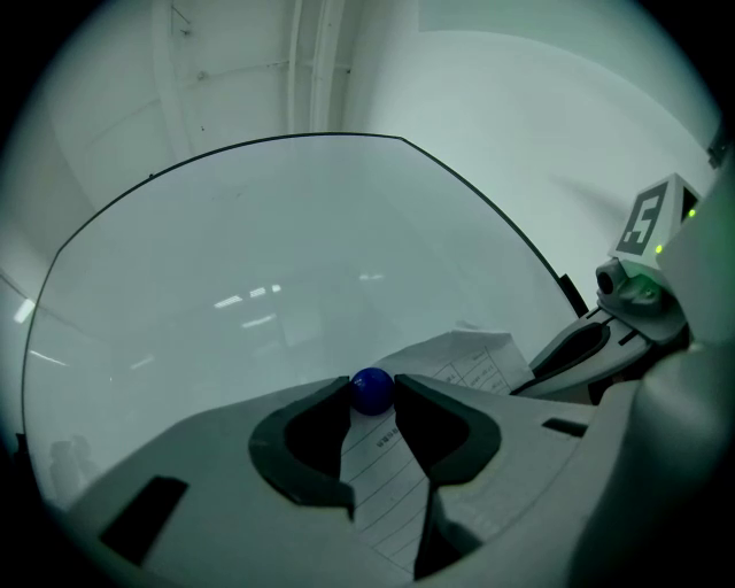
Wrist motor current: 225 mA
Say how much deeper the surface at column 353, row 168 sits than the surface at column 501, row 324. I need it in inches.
4.1 in.

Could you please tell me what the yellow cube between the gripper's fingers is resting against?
The object between the gripper's fingers is actually a blue ball rather than a yellow cube, and it sits right between the two dark fingertips.

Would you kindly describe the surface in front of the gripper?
It is a smooth, pale, glossy surface with a thin dark edge, and it shows reflections of lights.

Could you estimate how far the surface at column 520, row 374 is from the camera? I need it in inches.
4.8 in.

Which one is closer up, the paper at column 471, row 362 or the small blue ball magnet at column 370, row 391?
The small blue ball magnet.

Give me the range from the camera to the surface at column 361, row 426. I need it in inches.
3.6 in.

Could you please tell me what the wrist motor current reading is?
The wrist motor current reads 225 mA.

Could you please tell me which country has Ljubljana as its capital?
Ljubljana is the capital of Slovenia.

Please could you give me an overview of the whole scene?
This is a wide-angle view from a gripper facing a pale, glossy surface with a dark rim, in a room with white walls. A small round object is at the tips of the gripper's dark fingers, and a printed sheet of paper lies beneath. On the right is another gripper-like device with a black-and-white marker and small green lights.

